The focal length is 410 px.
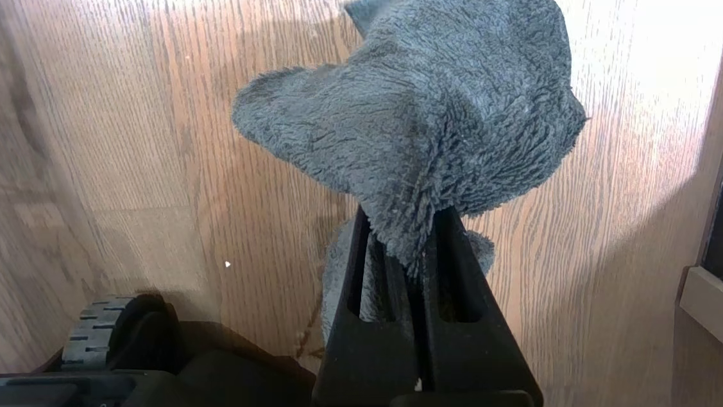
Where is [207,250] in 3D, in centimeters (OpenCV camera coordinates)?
(-19.9, 6.2, 54.0)

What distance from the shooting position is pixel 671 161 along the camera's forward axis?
0.478 meters

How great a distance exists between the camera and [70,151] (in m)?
0.501

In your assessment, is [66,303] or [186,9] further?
[66,303]

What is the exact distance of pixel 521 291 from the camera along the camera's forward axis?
0.550m

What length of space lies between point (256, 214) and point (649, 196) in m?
0.482

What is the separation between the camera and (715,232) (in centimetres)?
50.3

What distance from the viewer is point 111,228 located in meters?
0.536

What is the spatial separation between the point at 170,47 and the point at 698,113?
23.34 inches

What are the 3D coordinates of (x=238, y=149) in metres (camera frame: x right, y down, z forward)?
(-0.143, -0.062, 0.489)

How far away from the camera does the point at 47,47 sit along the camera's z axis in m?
0.457

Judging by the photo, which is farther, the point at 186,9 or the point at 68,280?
the point at 68,280

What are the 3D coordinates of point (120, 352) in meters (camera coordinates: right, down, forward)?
(-0.275, 0.170, 0.474)

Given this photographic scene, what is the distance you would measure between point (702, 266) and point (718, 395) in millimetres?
233

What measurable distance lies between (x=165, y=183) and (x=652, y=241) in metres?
0.613

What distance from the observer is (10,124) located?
492 millimetres

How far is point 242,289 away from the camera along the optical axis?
1.833 feet

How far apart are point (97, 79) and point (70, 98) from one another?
0.138ft

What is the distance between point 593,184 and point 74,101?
0.615 meters

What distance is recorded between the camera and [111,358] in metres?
0.460

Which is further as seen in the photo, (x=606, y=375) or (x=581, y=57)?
(x=606, y=375)
